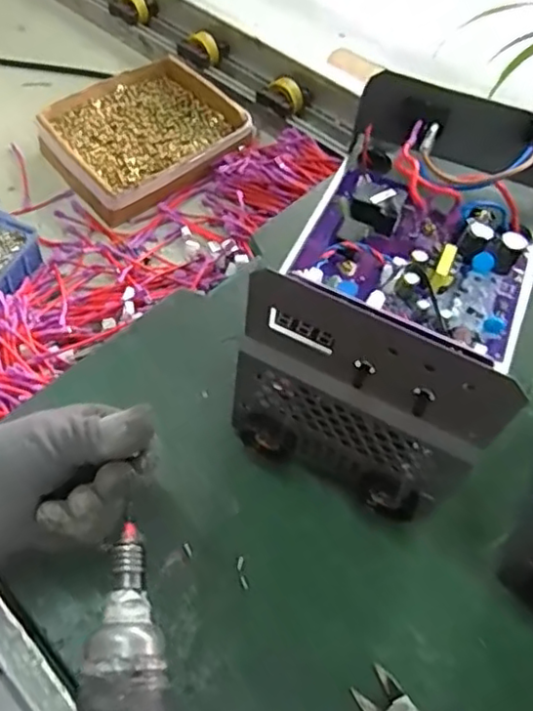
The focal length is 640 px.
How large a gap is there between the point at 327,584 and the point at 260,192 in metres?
0.43

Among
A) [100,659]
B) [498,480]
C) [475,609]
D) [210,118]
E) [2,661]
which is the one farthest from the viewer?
[210,118]

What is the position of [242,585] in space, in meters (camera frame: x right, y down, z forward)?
(-0.018, 0.148, 0.443)

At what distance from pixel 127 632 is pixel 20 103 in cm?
75.6

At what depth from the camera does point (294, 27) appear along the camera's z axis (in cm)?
80.8

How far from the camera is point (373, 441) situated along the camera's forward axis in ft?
1.34

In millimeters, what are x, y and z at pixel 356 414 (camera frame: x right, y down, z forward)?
(52, 32, 396)

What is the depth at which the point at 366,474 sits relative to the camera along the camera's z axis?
448mm

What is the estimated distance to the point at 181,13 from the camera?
0.87 meters

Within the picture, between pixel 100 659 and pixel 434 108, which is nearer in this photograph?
pixel 100 659

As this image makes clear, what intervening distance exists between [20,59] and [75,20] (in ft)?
0.36

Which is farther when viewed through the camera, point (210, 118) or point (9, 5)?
point (9, 5)

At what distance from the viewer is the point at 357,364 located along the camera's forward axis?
1.188ft

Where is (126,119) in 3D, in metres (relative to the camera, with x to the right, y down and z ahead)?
(-0.179, -0.302, 0.767)

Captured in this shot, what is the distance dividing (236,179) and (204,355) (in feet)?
0.95

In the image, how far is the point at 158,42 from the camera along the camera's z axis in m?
0.86

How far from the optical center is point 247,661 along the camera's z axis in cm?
42.3

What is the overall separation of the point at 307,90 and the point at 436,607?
59.7 centimetres

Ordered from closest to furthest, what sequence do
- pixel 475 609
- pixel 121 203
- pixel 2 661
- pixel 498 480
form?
pixel 2 661, pixel 475 609, pixel 498 480, pixel 121 203

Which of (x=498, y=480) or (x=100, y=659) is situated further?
(x=498, y=480)

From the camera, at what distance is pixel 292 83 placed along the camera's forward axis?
768 mm

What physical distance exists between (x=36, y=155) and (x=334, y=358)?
0.58 m

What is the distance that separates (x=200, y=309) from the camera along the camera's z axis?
549mm
